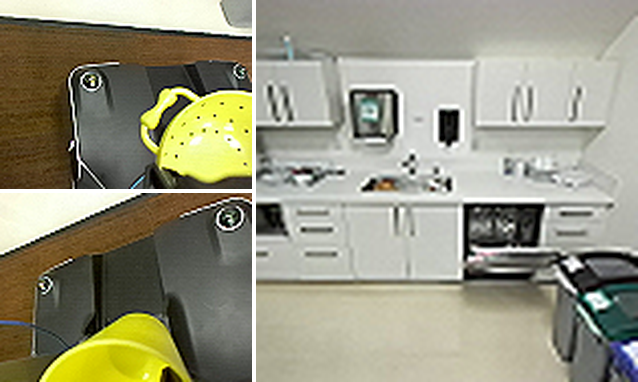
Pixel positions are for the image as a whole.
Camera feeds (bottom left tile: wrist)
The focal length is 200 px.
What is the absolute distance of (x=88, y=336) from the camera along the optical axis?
0.484 m

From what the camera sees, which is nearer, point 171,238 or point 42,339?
point 171,238

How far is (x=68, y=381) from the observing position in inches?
5.19

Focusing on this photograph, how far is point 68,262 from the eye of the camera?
632 millimetres

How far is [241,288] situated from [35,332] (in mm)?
567

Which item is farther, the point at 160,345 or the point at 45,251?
the point at 45,251

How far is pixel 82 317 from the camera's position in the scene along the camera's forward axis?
1.792 ft

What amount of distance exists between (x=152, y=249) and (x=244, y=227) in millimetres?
230

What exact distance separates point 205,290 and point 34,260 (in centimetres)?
78.9

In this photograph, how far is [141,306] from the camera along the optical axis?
491 mm

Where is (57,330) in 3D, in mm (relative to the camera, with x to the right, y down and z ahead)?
(-188, 120, 577)

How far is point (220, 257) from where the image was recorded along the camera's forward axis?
403mm

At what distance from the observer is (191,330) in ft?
1.265

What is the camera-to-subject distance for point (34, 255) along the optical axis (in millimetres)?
939

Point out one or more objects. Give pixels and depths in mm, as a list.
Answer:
- smooth yellow bowl (119, 356): 167 mm

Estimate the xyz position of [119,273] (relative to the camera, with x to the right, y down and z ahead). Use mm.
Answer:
(-18, -41, 572)

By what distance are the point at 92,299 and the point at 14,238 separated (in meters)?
0.720

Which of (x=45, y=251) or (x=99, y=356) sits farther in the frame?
(x=45, y=251)
